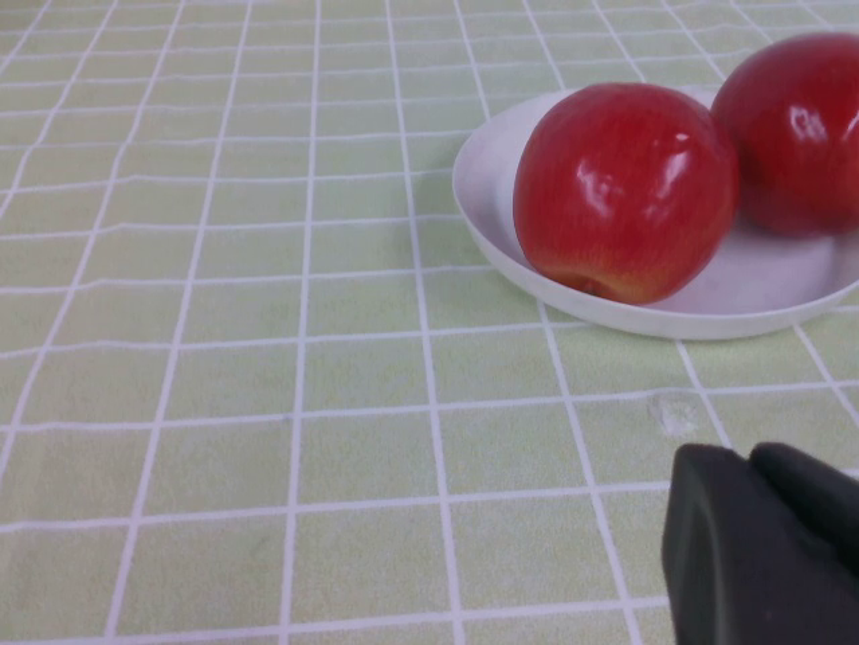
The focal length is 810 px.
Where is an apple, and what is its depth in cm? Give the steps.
Pixel: (627, 184)
Endpoints: (519, 166), (735, 216)
Size in the image = √((735 - 519)² + (216 - 166)²) = 222 px
Real size ≈ 8.0 cm
Depth = focal length × real size / size in the image = 810 × 8.0 / 222 = 29.2 cm
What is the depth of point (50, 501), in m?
0.262
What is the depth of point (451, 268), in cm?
34.9
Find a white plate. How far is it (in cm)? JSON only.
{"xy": [765, 282], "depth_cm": 33.3}
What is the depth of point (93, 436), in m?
0.282
